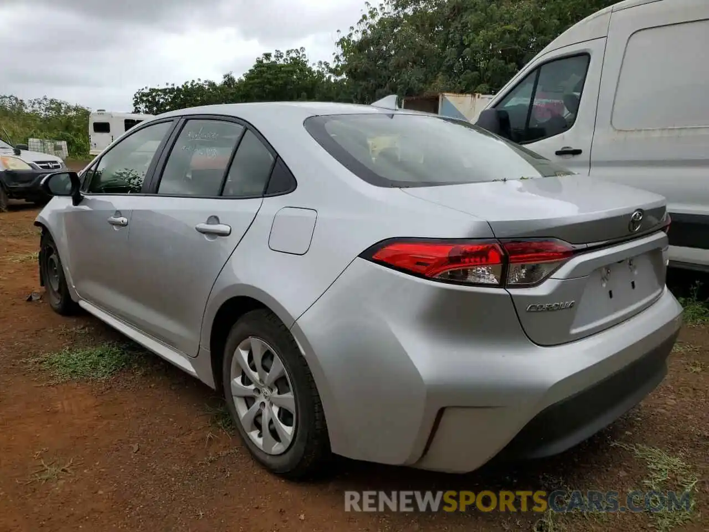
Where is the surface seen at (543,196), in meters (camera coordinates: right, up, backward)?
(0.67, 0.25, -1.95)

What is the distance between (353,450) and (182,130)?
1.93m

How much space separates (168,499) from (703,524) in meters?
2.00

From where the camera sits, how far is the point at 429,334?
66.2 inches

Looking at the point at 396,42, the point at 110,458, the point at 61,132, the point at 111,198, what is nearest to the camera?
the point at 110,458

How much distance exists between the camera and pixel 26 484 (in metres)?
2.28

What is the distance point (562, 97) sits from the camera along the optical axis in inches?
178

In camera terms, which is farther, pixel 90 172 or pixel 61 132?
pixel 61 132

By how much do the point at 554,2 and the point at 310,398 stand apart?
60.1ft

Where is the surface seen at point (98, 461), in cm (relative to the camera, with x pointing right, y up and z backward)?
(-113, -86, -243)

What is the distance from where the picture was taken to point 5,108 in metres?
31.5

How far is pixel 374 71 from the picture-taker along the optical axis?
22.9 m

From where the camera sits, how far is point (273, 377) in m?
2.15

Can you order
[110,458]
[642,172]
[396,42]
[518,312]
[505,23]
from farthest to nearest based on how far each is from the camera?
[396,42] > [505,23] > [642,172] > [110,458] > [518,312]

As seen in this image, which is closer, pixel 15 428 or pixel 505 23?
pixel 15 428

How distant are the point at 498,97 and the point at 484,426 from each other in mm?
3902

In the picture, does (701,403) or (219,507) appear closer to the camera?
(219,507)

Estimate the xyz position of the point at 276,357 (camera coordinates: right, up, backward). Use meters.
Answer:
(-0.30, -0.35, -2.12)

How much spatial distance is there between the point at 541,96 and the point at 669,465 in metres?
3.31

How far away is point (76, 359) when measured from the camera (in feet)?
11.3

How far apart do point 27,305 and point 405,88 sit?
18.8 meters

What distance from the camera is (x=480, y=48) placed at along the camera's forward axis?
17859 millimetres

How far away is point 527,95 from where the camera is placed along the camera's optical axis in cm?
480
